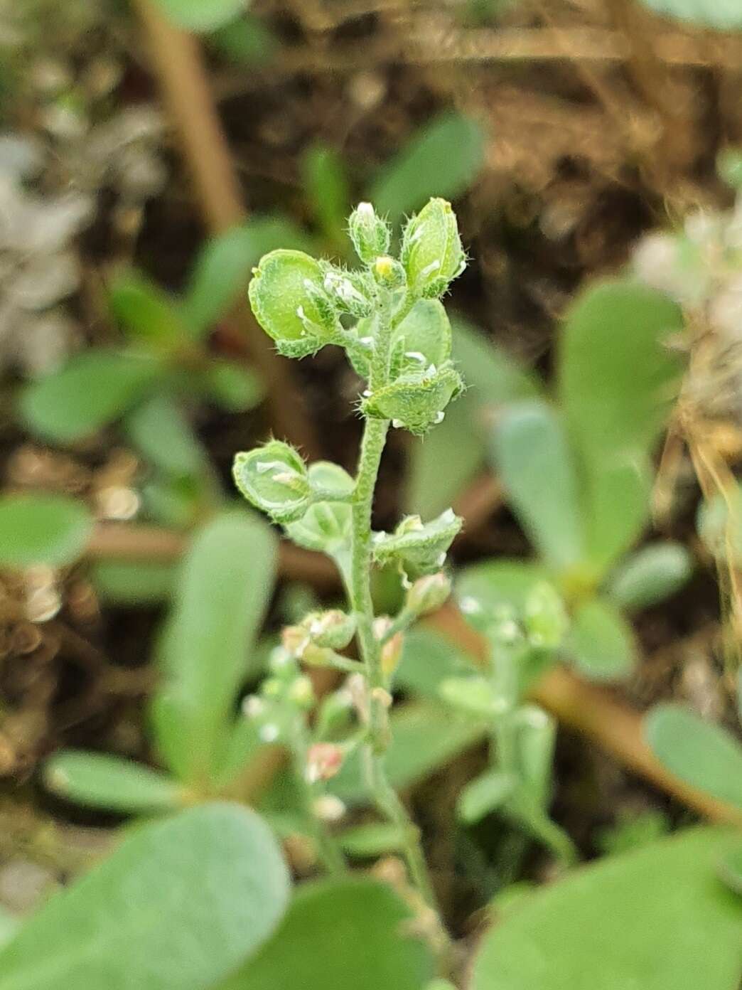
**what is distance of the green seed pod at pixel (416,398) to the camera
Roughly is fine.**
I'd say 0.06 meters.

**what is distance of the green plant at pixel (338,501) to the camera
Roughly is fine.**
I'd say 0.07 meters.

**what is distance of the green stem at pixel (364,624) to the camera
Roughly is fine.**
I'd say 0.07 meters.

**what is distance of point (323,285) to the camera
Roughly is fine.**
I'd say 0.06 meters.

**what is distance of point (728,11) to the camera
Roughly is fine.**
I'd say 0.10 meters.

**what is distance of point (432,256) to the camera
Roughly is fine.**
I'd say 0.06 meters.

